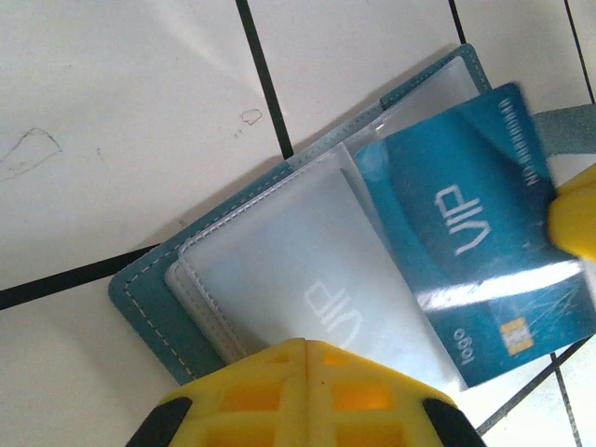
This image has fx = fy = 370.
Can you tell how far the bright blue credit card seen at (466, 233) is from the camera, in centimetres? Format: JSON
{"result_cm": 11.2}
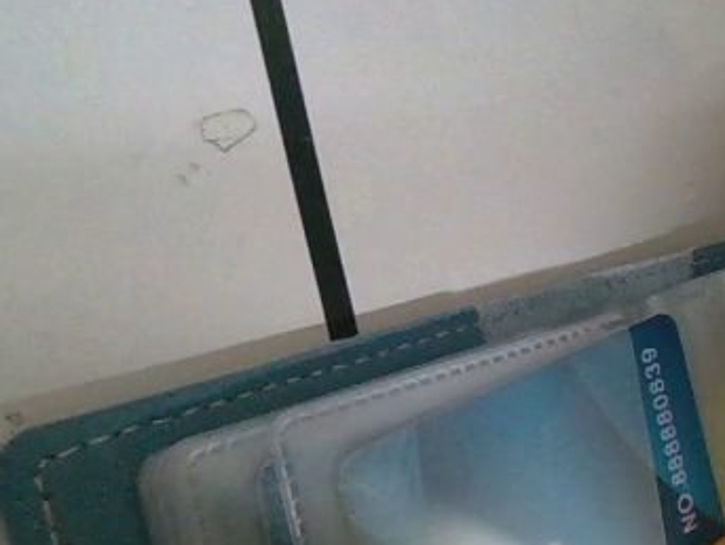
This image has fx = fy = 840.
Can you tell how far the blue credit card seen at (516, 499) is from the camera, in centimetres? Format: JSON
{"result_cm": 9.6}
